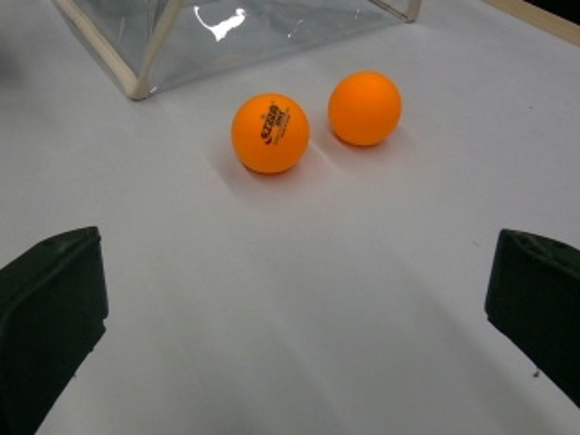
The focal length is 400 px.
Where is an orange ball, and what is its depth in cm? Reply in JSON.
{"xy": [365, 100], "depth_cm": 20.2}
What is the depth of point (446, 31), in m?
0.322
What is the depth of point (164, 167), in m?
0.209
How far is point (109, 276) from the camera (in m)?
0.167
